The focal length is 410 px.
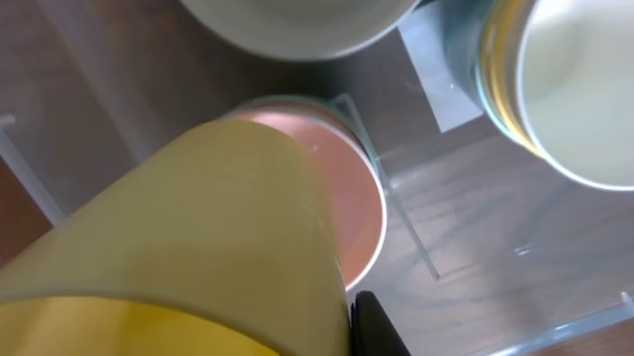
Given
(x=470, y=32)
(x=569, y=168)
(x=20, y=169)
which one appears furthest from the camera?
(x=20, y=169)

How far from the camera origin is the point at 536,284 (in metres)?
0.278

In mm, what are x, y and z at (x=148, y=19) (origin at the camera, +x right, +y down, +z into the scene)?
(-95, -90, 232)

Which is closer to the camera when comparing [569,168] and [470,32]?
[569,168]

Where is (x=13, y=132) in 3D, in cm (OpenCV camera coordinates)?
(-19.1, -2.9, 26.0)

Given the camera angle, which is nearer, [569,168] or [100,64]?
[569,168]

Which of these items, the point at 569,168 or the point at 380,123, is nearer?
the point at 569,168

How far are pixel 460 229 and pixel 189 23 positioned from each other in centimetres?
21.1

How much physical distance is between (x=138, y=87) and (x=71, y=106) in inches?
1.78

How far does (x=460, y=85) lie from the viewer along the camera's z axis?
0.233 metres

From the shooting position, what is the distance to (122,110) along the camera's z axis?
0.251 meters

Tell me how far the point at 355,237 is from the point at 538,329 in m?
0.225

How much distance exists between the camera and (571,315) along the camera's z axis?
11.25 inches

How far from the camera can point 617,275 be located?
10.72 inches

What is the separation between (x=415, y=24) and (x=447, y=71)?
3.3 centimetres

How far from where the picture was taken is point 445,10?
0.220 meters

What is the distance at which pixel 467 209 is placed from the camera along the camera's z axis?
0.261 meters

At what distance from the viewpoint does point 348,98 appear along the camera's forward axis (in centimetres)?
24.0

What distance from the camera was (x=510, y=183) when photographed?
253 mm

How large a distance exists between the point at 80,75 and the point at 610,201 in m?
0.342

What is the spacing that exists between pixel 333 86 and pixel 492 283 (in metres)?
0.176

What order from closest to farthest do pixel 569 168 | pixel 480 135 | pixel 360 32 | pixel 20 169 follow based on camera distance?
pixel 569 168 < pixel 360 32 < pixel 480 135 < pixel 20 169

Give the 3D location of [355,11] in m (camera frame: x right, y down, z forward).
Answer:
(0.021, -0.091, 0.219)
